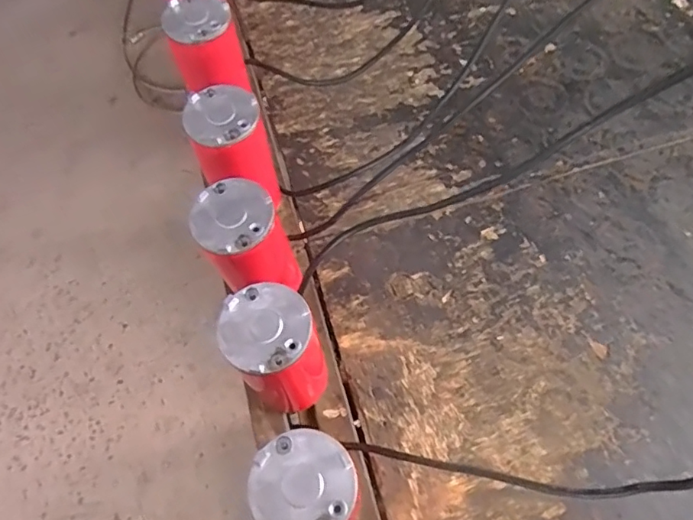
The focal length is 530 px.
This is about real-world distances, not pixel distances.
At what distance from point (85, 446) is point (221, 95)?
1.176 metres

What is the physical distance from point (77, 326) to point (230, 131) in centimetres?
124.4

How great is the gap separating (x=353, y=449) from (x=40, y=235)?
4.948 feet

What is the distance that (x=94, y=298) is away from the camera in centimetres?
153.8

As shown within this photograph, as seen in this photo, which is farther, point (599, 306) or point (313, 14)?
point (313, 14)

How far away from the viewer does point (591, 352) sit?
22.59 inches

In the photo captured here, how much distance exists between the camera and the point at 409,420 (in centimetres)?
55.1

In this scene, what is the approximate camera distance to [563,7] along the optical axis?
0.838 m

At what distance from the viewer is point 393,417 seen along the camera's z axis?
553 millimetres

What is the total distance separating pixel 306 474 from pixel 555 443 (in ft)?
0.951

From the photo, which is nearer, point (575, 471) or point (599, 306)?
point (575, 471)

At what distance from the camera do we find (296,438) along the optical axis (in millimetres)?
384

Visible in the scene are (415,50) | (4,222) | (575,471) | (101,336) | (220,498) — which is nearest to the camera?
(575,471)

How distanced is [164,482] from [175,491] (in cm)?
3.5

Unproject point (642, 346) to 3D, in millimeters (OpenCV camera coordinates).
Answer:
(322, 95, 576)

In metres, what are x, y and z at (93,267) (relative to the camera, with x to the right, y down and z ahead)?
(-0.754, 0.022, 1.575)

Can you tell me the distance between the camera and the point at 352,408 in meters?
0.562

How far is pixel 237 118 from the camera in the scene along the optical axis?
528 millimetres

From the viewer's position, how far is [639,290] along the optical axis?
1.977 ft

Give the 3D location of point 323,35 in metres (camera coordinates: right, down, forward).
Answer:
(-0.036, -0.348, 0.819)

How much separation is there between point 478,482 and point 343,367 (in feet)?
0.585

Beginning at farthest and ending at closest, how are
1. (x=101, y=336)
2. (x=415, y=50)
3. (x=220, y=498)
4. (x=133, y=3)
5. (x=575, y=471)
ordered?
1. (x=133, y=3)
2. (x=101, y=336)
3. (x=220, y=498)
4. (x=415, y=50)
5. (x=575, y=471)

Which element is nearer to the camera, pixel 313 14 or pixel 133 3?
pixel 313 14
